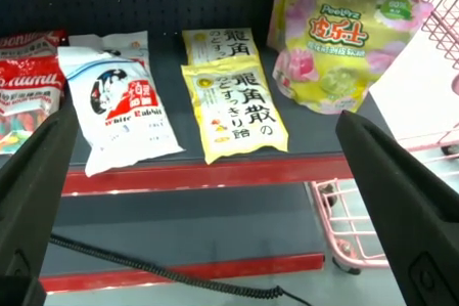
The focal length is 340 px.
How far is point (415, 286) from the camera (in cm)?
8.5
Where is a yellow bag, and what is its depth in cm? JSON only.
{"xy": [238, 118], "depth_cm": 48.7}
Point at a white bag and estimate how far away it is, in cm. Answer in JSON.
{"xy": [129, 135], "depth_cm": 44.1}
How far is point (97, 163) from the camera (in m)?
0.425
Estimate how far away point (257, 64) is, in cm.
56.0
